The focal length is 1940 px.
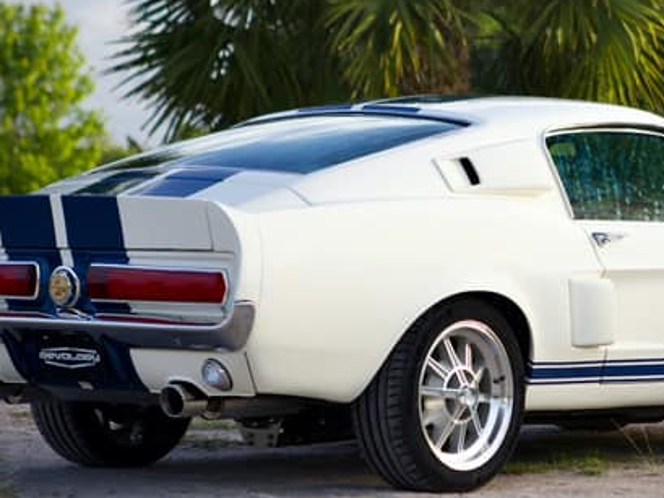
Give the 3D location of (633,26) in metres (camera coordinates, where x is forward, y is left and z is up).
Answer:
(16.33, -2.57, 1.89)

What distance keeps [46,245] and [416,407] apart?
1.40 meters

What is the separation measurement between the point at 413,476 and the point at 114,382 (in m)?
1.09

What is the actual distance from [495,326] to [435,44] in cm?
948

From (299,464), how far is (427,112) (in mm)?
1596

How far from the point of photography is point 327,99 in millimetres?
16994

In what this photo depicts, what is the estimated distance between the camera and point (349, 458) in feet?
27.4

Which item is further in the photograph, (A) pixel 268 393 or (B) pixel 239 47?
(B) pixel 239 47

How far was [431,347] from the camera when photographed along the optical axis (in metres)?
6.75

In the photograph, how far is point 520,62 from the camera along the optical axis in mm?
17159

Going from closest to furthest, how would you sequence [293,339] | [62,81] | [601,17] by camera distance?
[293,339], [601,17], [62,81]

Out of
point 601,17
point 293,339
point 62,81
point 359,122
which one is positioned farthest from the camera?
point 62,81

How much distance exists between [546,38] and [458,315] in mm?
10087

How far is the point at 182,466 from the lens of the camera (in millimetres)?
8134

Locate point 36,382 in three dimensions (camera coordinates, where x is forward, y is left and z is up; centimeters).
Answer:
(705, 106, -48)

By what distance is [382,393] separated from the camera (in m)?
6.68

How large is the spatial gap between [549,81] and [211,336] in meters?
11.1

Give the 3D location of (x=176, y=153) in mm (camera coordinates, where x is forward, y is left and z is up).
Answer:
(7550, 603, 372)

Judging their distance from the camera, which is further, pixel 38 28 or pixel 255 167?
pixel 38 28

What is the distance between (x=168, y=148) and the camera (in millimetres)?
7811

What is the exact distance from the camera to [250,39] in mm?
17321

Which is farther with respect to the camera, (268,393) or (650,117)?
(650,117)

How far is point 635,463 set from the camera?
8.01 m
